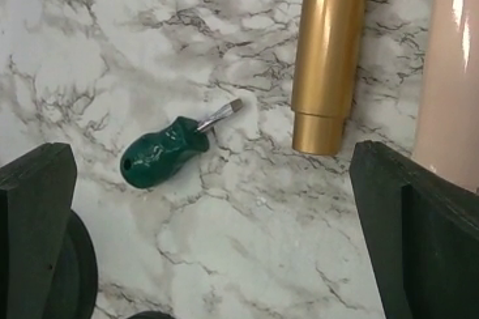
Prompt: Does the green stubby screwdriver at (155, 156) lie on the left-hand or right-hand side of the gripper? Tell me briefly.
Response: My answer: left.

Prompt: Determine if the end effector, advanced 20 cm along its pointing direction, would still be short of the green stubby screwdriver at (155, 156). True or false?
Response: false

